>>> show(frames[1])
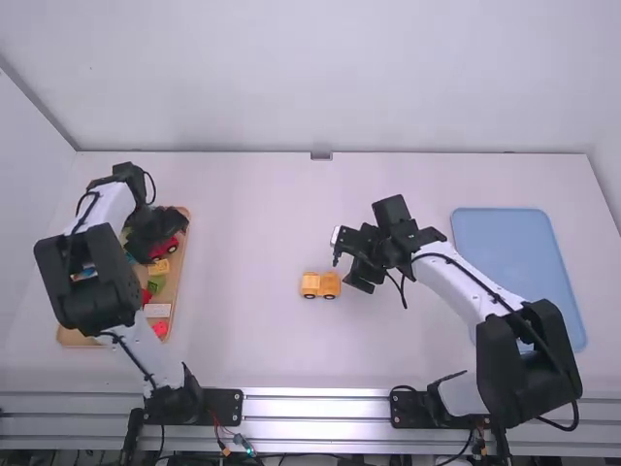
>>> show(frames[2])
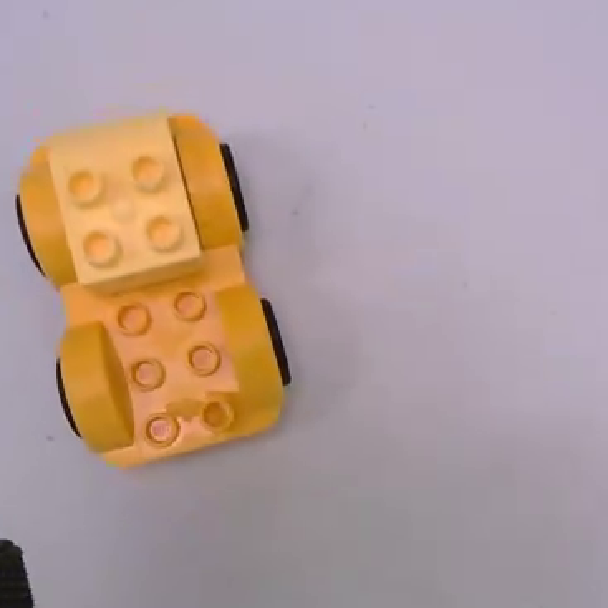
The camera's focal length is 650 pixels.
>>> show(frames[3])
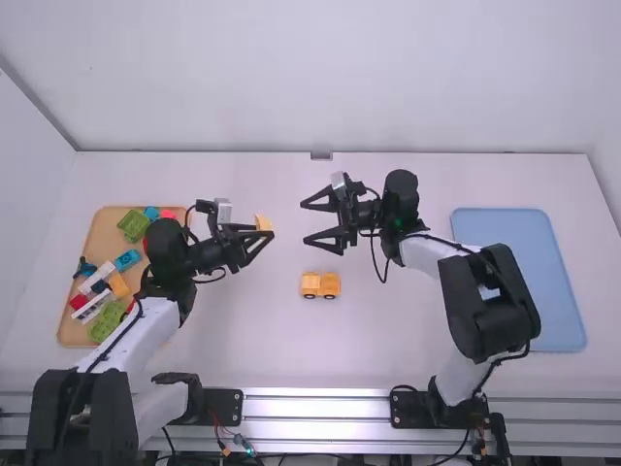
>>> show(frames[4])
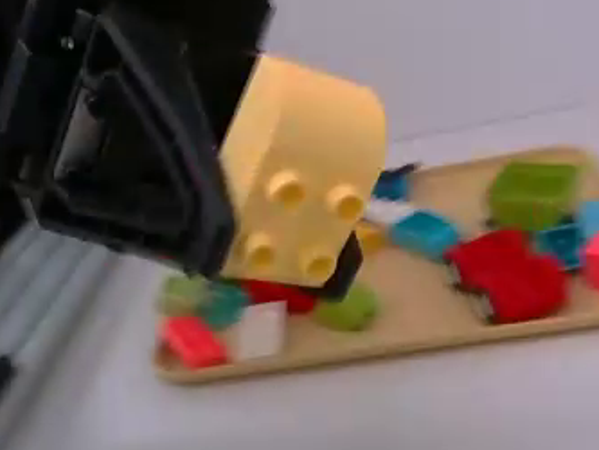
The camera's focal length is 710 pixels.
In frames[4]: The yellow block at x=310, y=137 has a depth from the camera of 16 cm.
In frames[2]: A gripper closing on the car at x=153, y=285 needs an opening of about 5 cm.
